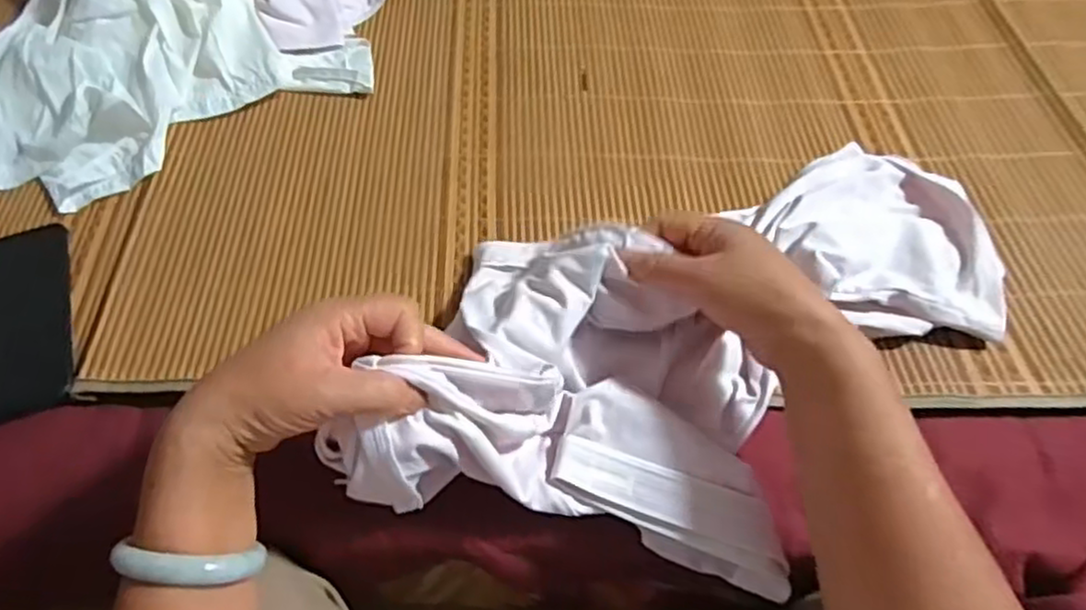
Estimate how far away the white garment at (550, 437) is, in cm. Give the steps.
Opposite edges: (321, 429), (753, 429)
True span ≈ 27.0 cm
Apparent span = 753 - 321 = 432 px
Focal length ≈ 700 px
Depth = focal length × true span / apparent span = 700 × 27.0 / 432 = 43.8 cm
